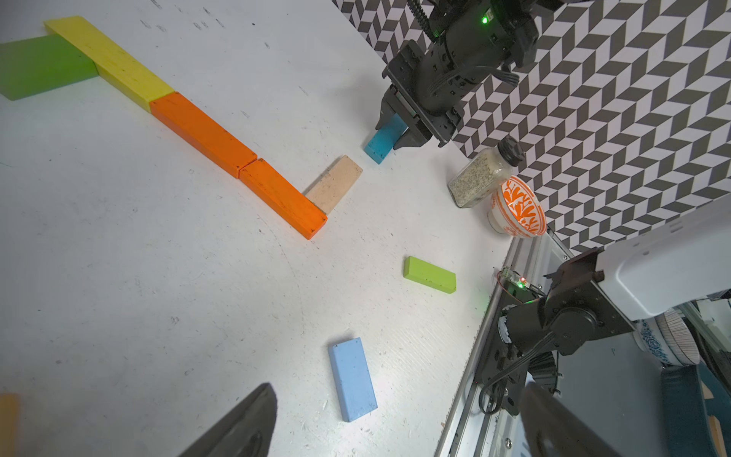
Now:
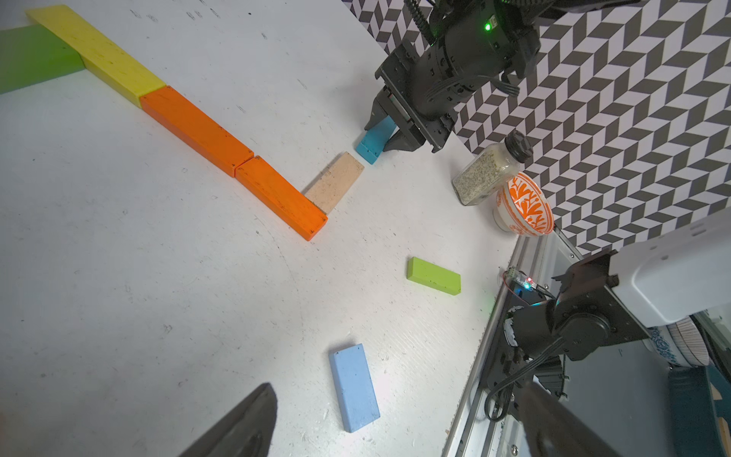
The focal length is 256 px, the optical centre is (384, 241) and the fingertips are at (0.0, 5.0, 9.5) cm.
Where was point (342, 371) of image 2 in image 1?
[341, 363]
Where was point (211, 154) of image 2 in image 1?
[216, 156]
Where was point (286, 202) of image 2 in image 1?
[288, 202]
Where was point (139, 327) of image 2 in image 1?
[148, 318]
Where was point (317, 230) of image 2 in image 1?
[317, 230]
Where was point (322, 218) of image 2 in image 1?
[322, 218]
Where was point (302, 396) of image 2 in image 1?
[303, 387]
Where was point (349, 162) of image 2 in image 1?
[348, 165]
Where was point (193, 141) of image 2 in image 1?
[199, 144]
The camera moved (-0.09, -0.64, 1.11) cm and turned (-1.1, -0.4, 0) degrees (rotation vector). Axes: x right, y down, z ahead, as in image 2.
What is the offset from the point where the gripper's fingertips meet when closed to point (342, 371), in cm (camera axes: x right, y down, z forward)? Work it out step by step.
Match in image 1: (341, 363)
Lens distortion: small
With the camera's turn undone = (341, 363) rotated by (1.1, 0.4, 0) degrees = (343, 357)
Parallax in y = 357 − 371 = -14 px
Pixels from centre = 357 − 241 = 116 px
Depth = (focal length × move down − pixels from centre × move ahead) / parallax = (256 × (-0.64) − 116 × 1.11) / (-14) = (-163.84 − 128.76) / (-14) = -292.6 / (-14) = 20.9 cm
Right of the camera ≈ -3.4 cm
Down from the camera ≈ 9.9 cm
From the fingertips = (right, down, depth) − fingertips = (-3.4, 9.9, 20.9) − (0.0, 5.0, 9.5) = (-3.4, 4.9, 11.4) cm
If I closed now, would that point be between the fingertips? no
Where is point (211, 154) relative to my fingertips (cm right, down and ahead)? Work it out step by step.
Match in image 1: (216, 156)
Lens distortion: small
With the camera's turn undone = (216, 156) rotated by (1.1, 0.4, 0) degrees = (217, 151)
Parallax in x = 217 − 211 = 6 px, too small to triangulate
Depth by eye ≈ 23.0 cm
Right of the camera ≈ -15.7 cm
Down from the camera ≈ -7.4 cm
From the fingertips = (right, down, depth) − fingertips = (-15.7, -7.4, 23.0) − (0.0, 5.0, 9.5) = (-15.7, -12.4, 13.5) cm
If I closed now, would that point be between the fingertips? no
